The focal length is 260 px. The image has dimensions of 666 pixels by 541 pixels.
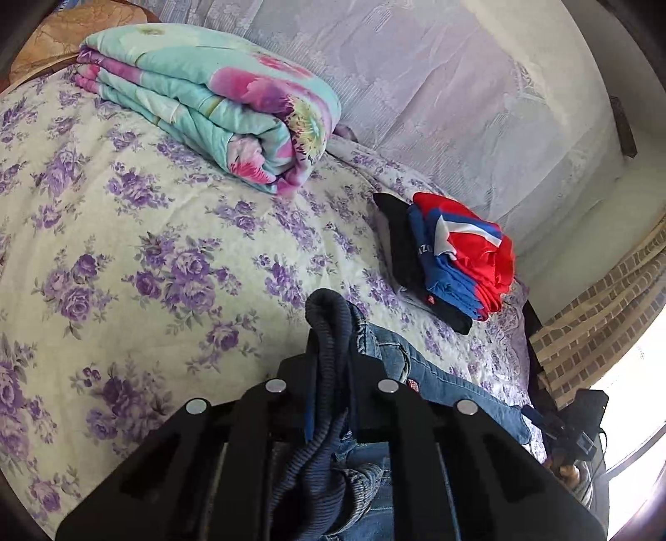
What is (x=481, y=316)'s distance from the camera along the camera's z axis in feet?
1.442

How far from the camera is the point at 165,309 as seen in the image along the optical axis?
0.130 metres

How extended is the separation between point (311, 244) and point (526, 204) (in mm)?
793

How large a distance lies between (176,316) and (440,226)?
347mm

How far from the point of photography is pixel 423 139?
59.0 centimetres

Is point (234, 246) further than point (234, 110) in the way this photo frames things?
No

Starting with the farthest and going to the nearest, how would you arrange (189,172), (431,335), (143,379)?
1. (431,335)
2. (189,172)
3. (143,379)

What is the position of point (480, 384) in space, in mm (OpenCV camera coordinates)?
(294, 216, 408)

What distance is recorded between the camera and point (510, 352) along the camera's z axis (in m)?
0.716

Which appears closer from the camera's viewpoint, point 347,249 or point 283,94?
point 283,94

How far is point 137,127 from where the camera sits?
0.187 m

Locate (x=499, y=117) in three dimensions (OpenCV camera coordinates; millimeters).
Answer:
(480, -447, 507)

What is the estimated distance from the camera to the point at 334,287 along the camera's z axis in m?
0.272

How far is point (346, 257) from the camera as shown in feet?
1.085

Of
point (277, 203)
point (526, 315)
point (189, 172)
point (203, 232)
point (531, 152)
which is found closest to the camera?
point (203, 232)

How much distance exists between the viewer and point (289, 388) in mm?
80

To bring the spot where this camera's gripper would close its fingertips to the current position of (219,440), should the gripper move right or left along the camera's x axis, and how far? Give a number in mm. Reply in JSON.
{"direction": "left", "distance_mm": 35}

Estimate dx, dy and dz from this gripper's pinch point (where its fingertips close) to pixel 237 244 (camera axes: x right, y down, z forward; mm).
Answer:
(-75, -59, 67)

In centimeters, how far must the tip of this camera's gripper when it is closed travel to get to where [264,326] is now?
6.2

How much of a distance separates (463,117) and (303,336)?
2.272 feet

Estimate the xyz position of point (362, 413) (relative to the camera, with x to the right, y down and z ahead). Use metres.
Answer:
(0.010, 0.043, 0.070)

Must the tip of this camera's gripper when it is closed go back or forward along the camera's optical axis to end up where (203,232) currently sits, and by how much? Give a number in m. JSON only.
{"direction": "forward", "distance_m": 0.052}

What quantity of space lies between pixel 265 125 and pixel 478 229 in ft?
1.212

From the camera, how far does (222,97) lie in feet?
0.709

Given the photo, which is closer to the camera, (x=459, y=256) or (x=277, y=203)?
(x=277, y=203)

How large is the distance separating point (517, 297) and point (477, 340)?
1.505 feet

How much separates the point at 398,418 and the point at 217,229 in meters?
0.188
